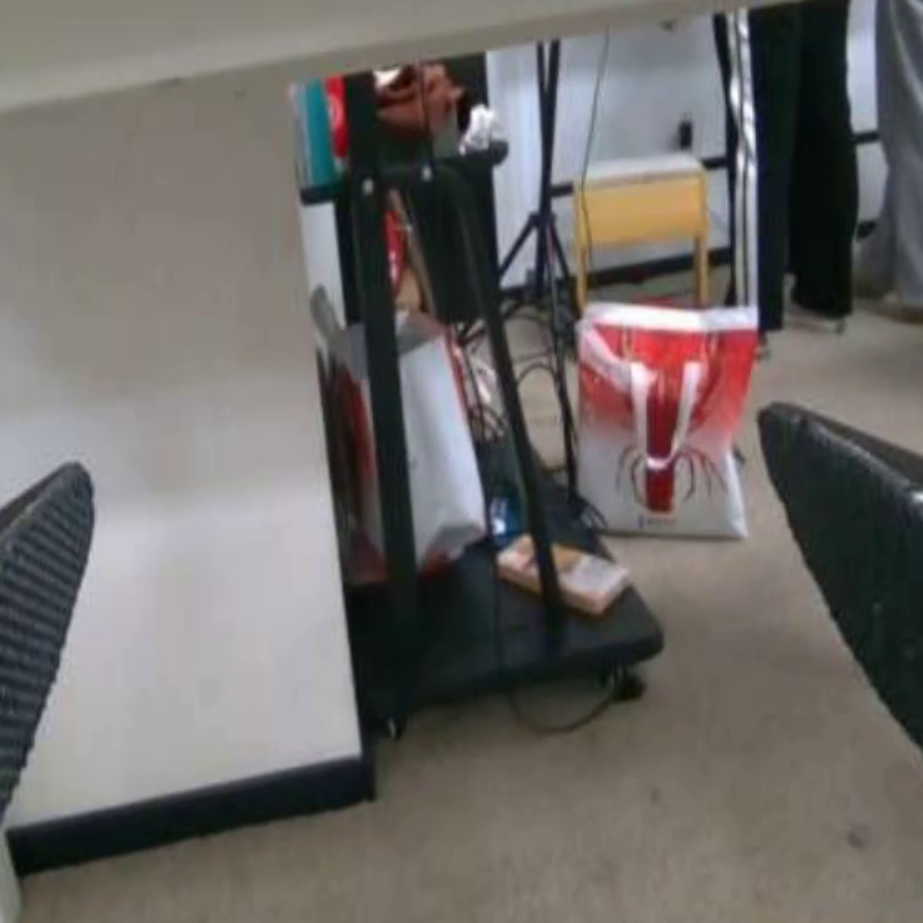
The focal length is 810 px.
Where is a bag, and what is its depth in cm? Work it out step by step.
Position in the image: (665, 372)
Endpoints: (578, 418), (737, 423)
Size in the image = √((737 - 578)² + (423 - 418)²) = 159 px
Physical size ≈ 26.2 cm
Distance = focal length × physical size / size in the image = 810 × 26.2 / 159 = 133.5 cm
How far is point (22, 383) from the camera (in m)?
0.872
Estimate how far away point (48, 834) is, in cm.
98.6
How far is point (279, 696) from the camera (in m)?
0.986
